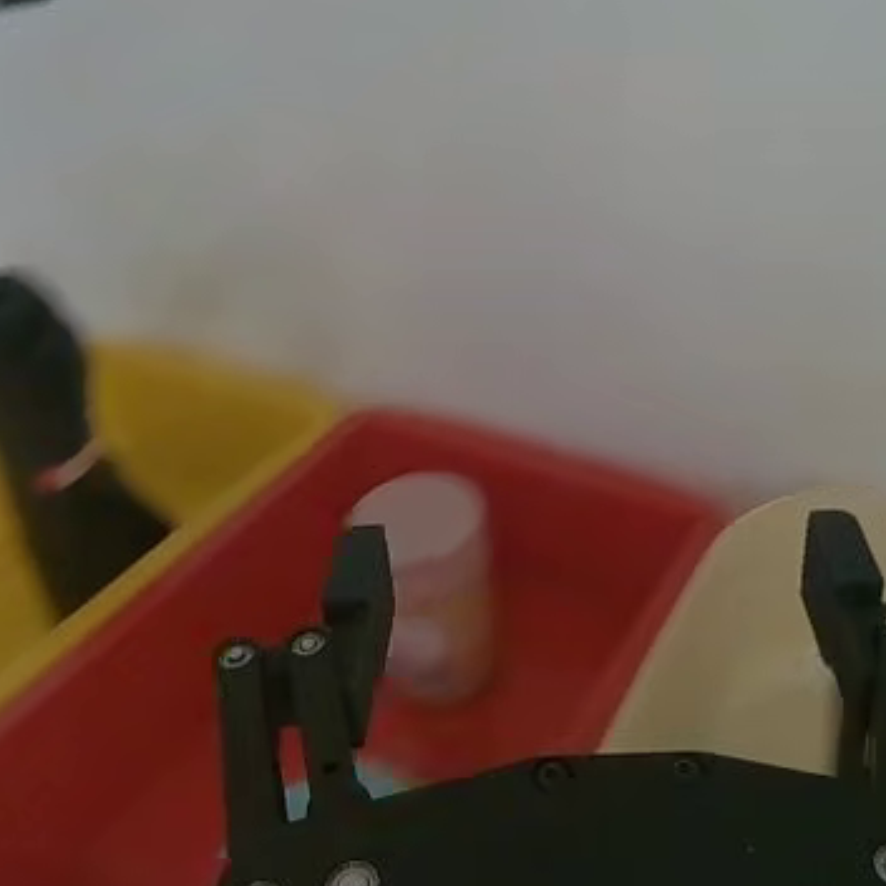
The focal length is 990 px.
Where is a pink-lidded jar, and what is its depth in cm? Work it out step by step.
Pixel: (434, 512)
Endpoints: (408, 474), (463, 699)
Apparent size = √((463 - 408)² + (699 - 474)²) = 232 px
Actual size ≈ 8.9 cm
Depth = focal length · actual size / apparent size = 990 · 8.9 / 232 = 38.0 cm
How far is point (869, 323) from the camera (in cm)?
34.7
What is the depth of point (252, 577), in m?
0.393
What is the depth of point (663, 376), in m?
0.397
